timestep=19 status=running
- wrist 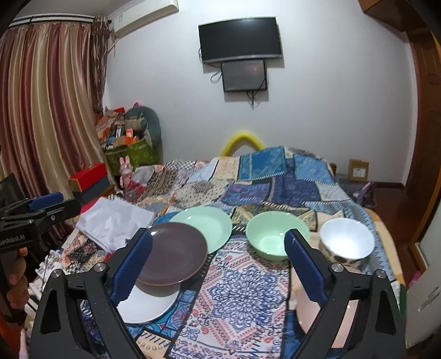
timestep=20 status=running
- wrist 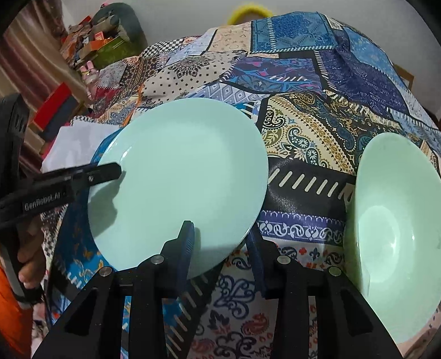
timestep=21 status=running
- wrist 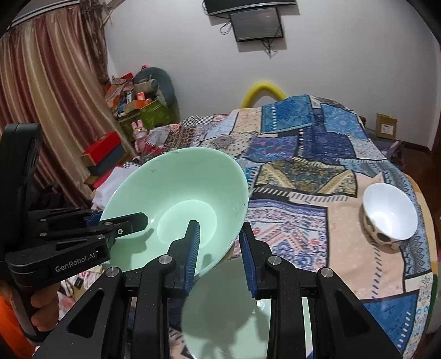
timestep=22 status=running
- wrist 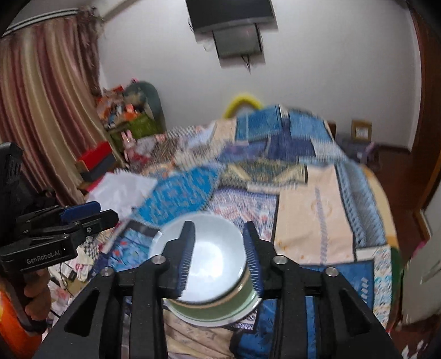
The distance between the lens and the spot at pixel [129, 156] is 1093 millimetres.
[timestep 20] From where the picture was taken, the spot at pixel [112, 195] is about 150 millimetres away.
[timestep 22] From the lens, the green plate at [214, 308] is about 182 millimetres away.
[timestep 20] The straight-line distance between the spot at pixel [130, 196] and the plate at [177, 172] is 51 millimetres.
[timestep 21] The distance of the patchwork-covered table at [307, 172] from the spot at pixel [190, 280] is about 358 millimetres.
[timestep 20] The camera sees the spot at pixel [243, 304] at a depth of 85 millimetres.
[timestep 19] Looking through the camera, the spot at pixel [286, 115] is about 1430 millimetres away.
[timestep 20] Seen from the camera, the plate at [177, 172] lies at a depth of 148 millimetres.
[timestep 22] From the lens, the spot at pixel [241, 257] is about 220 millimetres away.
